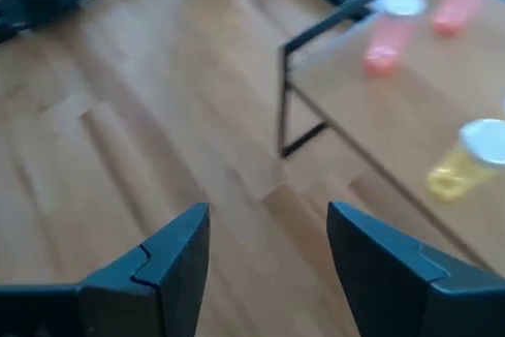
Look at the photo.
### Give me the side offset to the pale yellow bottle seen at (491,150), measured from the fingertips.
right 4.6 inches

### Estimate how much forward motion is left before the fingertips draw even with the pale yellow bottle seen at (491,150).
about 2.5 inches

